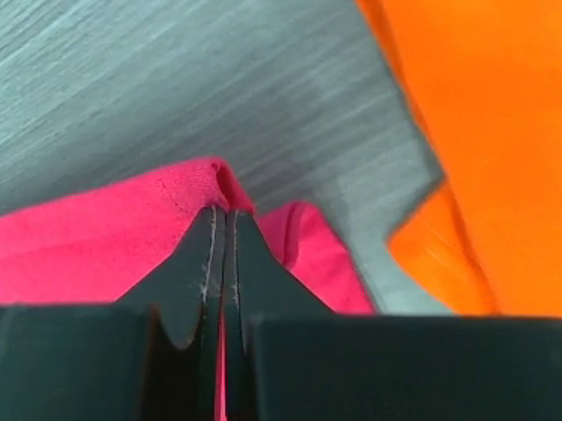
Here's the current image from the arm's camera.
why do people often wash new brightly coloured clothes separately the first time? because the dye can run and stain other clothes.
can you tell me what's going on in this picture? a dark two-fingered gripper is at a piece of bright pink cloth, with some orange cloth lying nearby on a grey surface.
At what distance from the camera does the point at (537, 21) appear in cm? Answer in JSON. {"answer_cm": 15.8}
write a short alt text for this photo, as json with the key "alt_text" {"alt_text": "a dark gripper over bright pink and orange fabric on a grey surface"}
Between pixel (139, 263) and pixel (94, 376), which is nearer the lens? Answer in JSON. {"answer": "pixel (94, 376)"}
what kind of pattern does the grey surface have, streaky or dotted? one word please streaky
